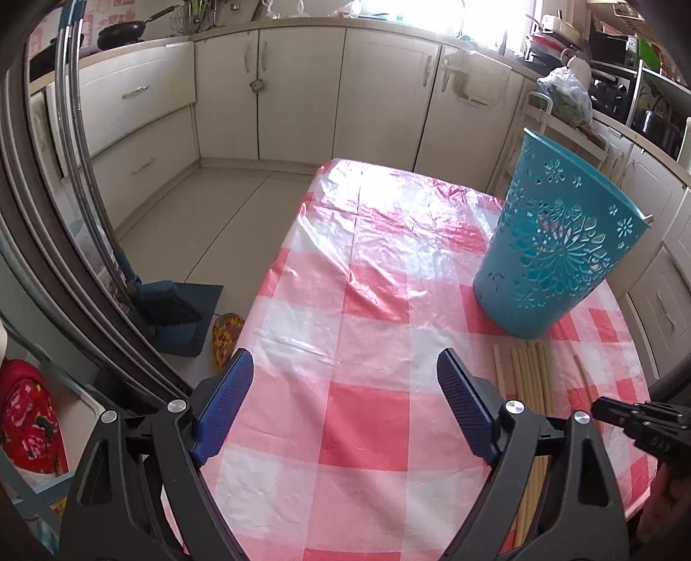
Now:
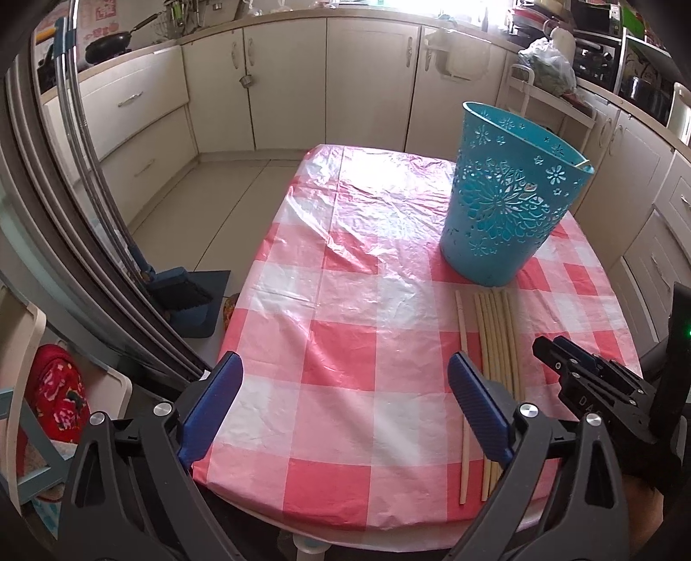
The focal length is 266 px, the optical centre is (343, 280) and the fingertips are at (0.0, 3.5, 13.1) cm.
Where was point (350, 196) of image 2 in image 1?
[372, 223]
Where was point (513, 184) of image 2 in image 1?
[581, 233]
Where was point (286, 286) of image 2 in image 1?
[297, 334]
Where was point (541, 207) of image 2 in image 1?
[602, 261]
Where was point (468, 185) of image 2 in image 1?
[525, 227]
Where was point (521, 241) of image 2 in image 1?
[572, 294]
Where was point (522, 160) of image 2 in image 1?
[597, 207]
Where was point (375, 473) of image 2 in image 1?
[404, 557]
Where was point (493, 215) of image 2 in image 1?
[551, 265]
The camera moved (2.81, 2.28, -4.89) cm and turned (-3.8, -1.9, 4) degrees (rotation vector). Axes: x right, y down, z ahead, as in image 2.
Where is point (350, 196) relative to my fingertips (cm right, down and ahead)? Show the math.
Match in image 1: (372, 223)
Lens distortion: small
With the camera's turn undone = (372, 223) rotated by (3.8, 1.9, -4) degrees = (377, 202)
Parallax in x = 377 − 350 = 27 px
Pixels from centre = 377 − 343 = 34 px
Depth = (focal length × move right − pixels from centre × move ahead) ÷ parallax = (266 × 2.81 − 34 × (-4.89)) ÷ 27 = (747.46 − (-166.26)) ÷ 27 = 913.72 ÷ 27 = 33.8 cm
Right of the camera ≈ 0.9 cm
Down from the camera ≈ -11.0 cm
Offset = (right, down, depth) − fingertips = (0.9, -11.0, 33.8) − (0.0, 3.5, 13.1) = (0.9, -14.5, 20.7) cm
Would closing now pinch that exact spot? no
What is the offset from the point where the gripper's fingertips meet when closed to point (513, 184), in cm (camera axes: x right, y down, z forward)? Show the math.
Match in image 1: (581, 233)
Lens distortion: too large to triangulate
Estimated depth ≈ 15.9 cm
Right of the camera ≈ 12.6 cm
Down from the camera ≈ -7.1 cm
Offset = (right, down, depth) − fingertips = (12.6, -7.1, 15.9) − (0.0, 3.5, 13.1) = (12.6, -10.6, 2.8) cm
Would closing now pinch that exact spot? no
